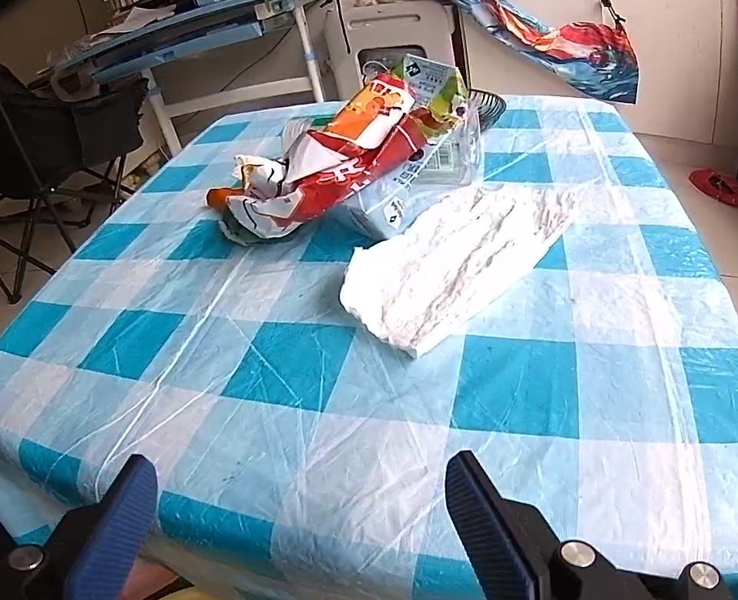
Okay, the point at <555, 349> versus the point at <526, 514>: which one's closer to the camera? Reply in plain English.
The point at <526, 514> is the nearer one.
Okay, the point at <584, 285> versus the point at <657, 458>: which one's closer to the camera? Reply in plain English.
The point at <657, 458> is the nearer one.
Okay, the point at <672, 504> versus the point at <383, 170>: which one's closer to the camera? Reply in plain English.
The point at <672, 504> is the nearer one.
